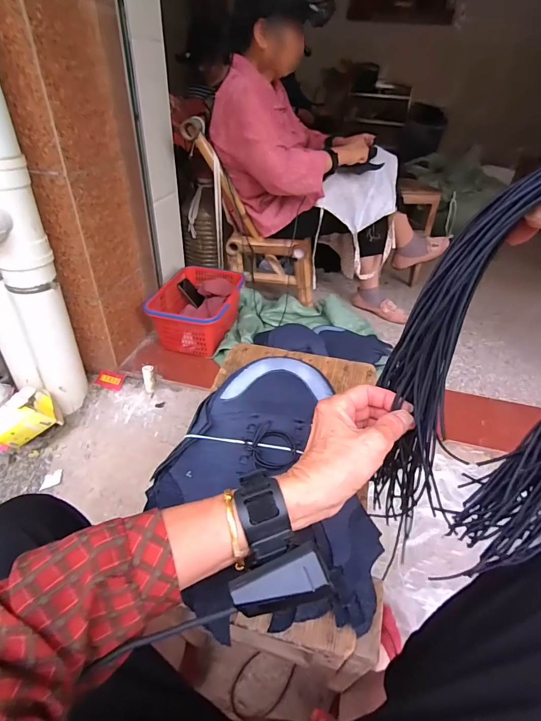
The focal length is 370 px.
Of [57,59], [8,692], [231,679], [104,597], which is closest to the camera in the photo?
[8,692]

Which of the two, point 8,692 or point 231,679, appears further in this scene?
point 231,679

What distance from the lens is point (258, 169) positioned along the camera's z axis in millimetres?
1035

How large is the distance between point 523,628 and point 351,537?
0.598 feet

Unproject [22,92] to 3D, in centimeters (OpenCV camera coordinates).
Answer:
(-48.8, -52.7, 72.7)

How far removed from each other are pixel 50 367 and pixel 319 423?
3.008 feet

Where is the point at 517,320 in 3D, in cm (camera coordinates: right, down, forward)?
(98.5, -16.1, 147.4)

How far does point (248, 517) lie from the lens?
0.273 metres

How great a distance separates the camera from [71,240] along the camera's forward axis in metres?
0.899

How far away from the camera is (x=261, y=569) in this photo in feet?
0.878

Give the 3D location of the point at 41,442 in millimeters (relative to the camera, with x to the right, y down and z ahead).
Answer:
(-623, 223, 1008)

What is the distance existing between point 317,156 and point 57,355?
879mm

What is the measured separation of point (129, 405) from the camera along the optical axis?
41.33 inches

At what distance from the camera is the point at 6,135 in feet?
2.393

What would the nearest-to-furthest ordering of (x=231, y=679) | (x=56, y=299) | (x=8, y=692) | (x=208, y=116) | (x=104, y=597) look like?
1. (x=8, y=692)
2. (x=104, y=597)
3. (x=231, y=679)
4. (x=56, y=299)
5. (x=208, y=116)

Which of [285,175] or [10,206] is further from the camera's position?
[285,175]

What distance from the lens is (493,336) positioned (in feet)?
4.521

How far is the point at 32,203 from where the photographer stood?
0.792 m

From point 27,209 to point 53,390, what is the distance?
467 mm

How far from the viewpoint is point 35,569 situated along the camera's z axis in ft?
0.780

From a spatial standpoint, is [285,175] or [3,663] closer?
[3,663]

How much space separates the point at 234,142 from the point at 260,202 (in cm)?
18.2

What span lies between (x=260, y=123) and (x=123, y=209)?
1.411 ft
